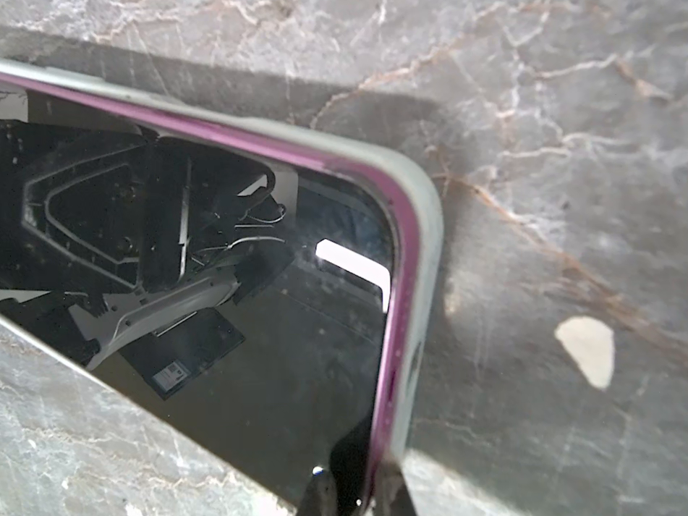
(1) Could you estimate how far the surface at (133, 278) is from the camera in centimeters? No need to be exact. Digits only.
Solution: 12
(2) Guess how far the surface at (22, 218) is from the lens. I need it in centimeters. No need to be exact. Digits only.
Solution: 14
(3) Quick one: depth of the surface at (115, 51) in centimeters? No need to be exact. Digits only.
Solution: 12
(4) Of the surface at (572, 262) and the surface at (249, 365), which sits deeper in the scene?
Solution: surface at (249, 365)
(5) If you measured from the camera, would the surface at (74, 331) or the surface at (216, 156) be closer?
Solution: surface at (216, 156)
